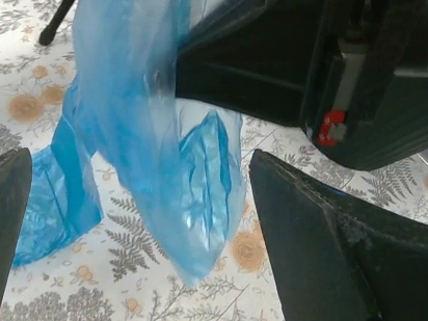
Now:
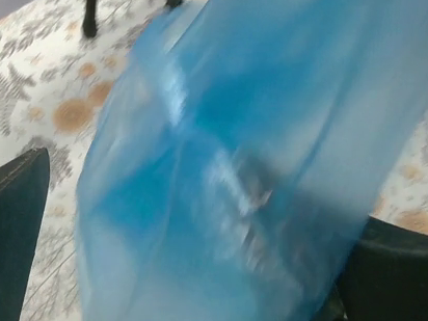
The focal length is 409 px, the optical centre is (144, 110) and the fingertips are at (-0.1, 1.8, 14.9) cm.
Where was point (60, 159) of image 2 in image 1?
[13, 143]
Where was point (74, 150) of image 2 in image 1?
[26, 137]
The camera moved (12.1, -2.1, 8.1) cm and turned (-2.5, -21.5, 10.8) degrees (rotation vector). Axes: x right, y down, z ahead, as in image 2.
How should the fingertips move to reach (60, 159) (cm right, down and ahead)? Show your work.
Same point in image 1: (13, 143)
Lens distortion: small
With the camera's turn undone = (13, 143) rotated by (2.5, 21.5, -10.8) degrees = (176, 133)
Disparity in x = 176 - 60 = 116 px
Pixels from centre = 176 - 144 = 32 px
Depth = (focal length * move right - pixels from centre * move ahead) / disparity = (409 * 12.1 - 32 * 8.1) / 116 = (4948.9 - 259.2) / 116 = 4689.7 / 116 = 40.4 cm
Right of the camera = (x - centre x) * depth / focal length = (60 - 144) * 40.4 / 409 = -8.3 cm
Down from the camera = (y - centre y) * depth / focal length = (159 - 110) * 40.4 / 409 = 4.8 cm
Offset = (right, down, depth) - fingertips = (-8.3, 4.8, 40.4) - (-0.1, 1.8, 14.9) = (-8.2, 3.0, 25.5) cm
If I closed now, would that point be between the fingertips? no
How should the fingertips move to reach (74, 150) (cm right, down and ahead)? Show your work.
Same point in image 1: (26, 137)
Lens distortion: small
With the camera's turn undone = (26, 137) rotated by (2.5, 21.5, -10.8) degrees = (187, 125)
Disparity in x = 187 - 74 = 113 px
Pixels from centre = 187 - 144 = 43 px
Depth = (focal length * move right - pixels from centre * move ahead) / disparity = (409 * 12.1 - 43 * 8.1) / 113 = (4948.9 - 348.3) / 113 = 4600.6 / 113 = 40.7 cm
Right of the camera = (x - centre x) * depth / focal length = (74 - 144) * 40.7 / 409 = -7.0 cm
Down from the camera = (y - centre y) * depth / focal length = (150 - 110) * 40.7 / 409 = 4.0 cm
Offset = (right, down, depth) - fingertips = (-7.0, 4.0, 40.7) - (-0.1, 1.8, 14.9) = (-6.9, 2.2, 25.8) cm
If I closed now, would that point be between the fingertips? no
